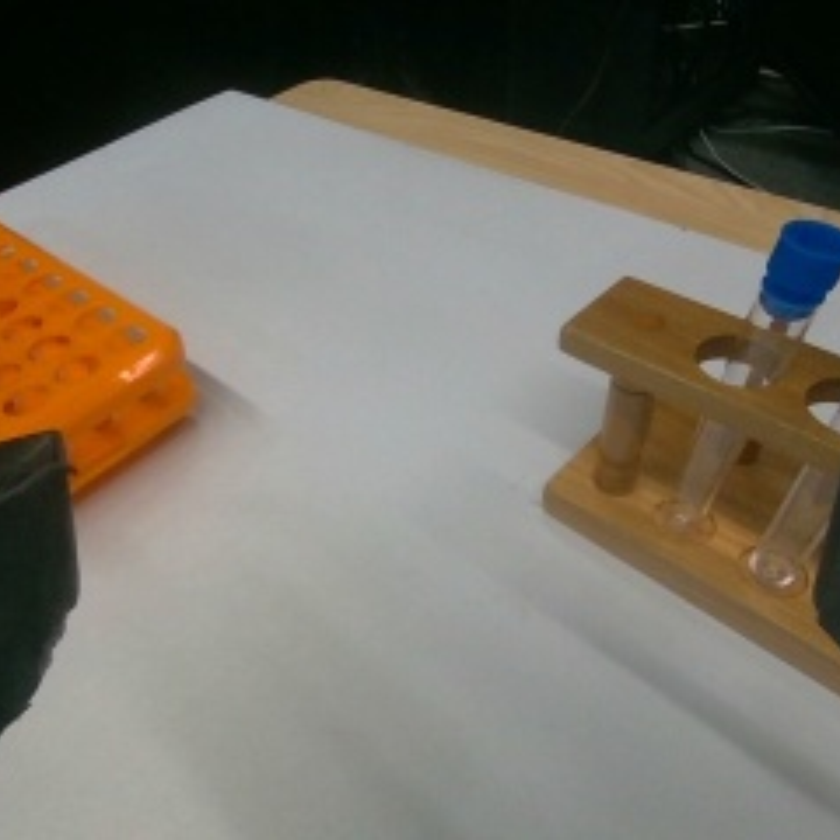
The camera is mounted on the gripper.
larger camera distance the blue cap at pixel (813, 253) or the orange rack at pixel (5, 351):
orange rack
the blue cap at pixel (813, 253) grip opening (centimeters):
1.4
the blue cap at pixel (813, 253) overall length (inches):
0.9
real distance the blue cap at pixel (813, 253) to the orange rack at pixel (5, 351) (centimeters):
28.2
